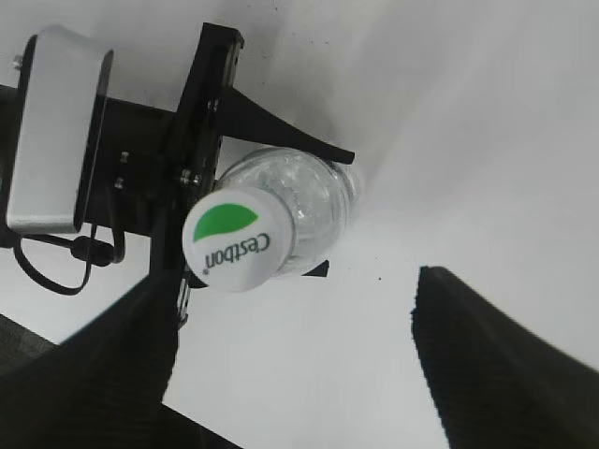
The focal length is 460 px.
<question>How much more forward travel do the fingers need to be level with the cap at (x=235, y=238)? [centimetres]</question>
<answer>Around 2.8 cm</answer>
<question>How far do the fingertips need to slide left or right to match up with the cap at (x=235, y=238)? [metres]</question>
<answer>Left 0.019 m</answer>
